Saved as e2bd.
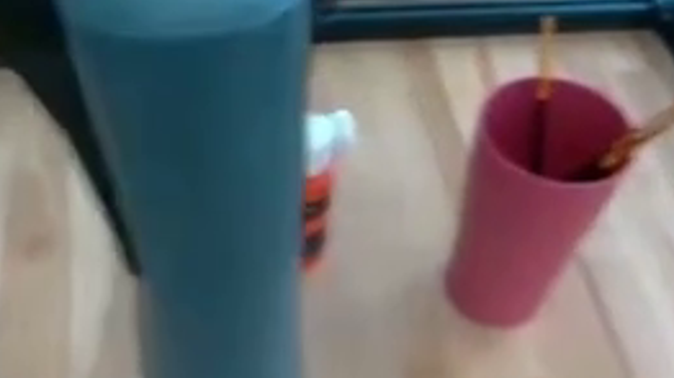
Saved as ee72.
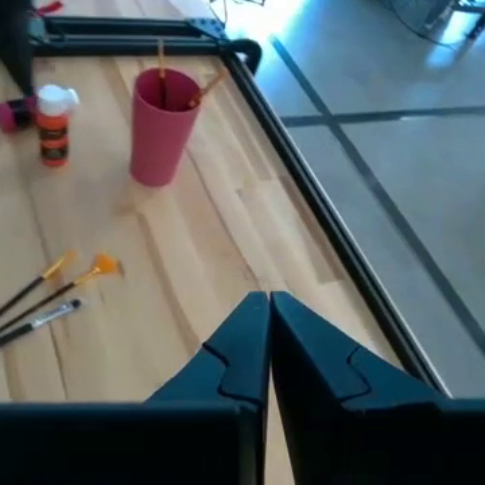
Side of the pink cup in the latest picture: left.
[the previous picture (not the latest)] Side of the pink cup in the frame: right.
